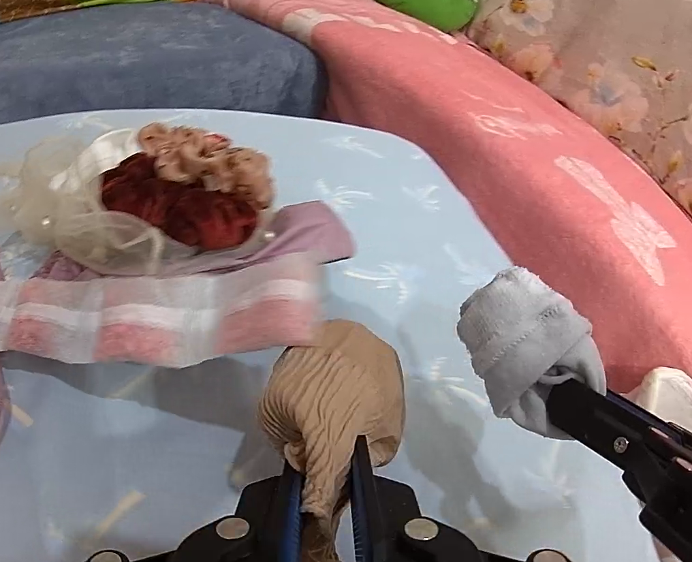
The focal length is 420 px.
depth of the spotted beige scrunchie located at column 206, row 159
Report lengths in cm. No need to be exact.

18 centimetres

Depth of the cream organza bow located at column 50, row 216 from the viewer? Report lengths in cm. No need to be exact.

15 centimetres

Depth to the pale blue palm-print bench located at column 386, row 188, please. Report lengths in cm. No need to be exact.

37 centimetres

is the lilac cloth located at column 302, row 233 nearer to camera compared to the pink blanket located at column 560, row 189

Yes

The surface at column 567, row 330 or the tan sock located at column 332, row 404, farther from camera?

The surface at column 567, row 330

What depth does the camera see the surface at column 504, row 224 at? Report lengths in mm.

492 millimetres

